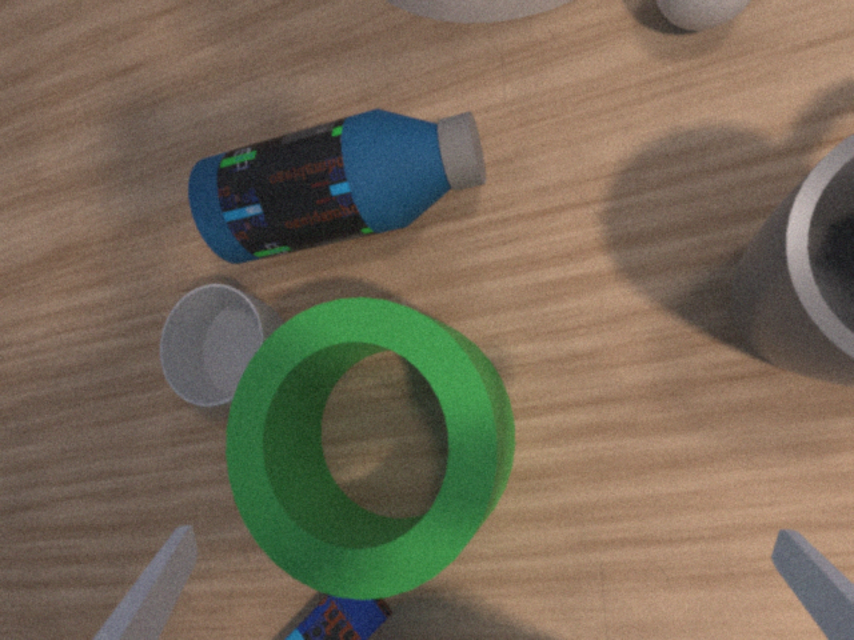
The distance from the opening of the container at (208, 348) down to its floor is 25 millimetres.
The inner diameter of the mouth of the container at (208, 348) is 55 millimetres.
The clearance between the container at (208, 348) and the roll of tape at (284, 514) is 7 millimetres.
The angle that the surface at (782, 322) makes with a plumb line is 1°.
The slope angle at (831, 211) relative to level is 84°.
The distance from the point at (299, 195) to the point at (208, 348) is 106 millimetres.
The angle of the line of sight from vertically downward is 18°.
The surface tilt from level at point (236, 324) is 0°.
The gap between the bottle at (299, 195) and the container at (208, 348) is 11 millimetres.
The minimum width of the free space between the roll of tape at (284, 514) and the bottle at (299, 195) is 33 millimetres.
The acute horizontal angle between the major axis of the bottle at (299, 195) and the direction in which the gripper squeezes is 7°.
